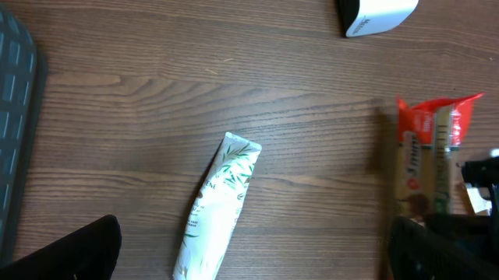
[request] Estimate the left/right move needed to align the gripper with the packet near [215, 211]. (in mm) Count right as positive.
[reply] -40
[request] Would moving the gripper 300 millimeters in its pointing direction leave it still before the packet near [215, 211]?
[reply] no
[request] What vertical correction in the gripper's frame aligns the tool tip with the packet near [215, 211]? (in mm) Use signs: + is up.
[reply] -129
